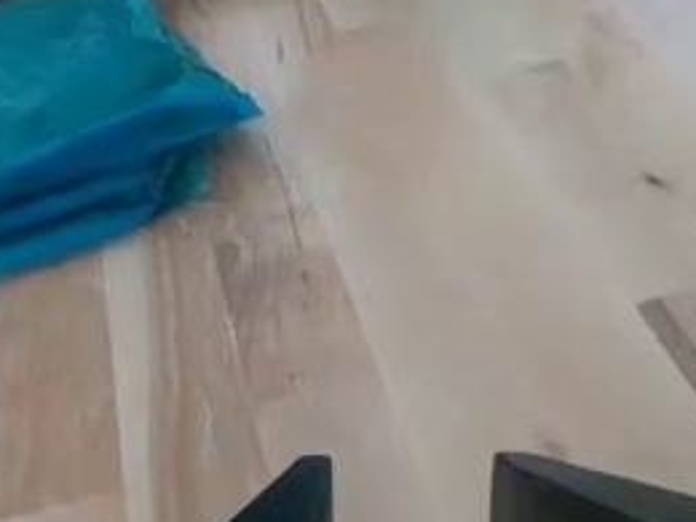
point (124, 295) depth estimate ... 328 mm
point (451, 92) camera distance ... 405 mm
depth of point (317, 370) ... 290 mm
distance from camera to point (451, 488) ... 249 mm
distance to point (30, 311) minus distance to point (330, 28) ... -135 mm
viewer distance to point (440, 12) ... 461 mm
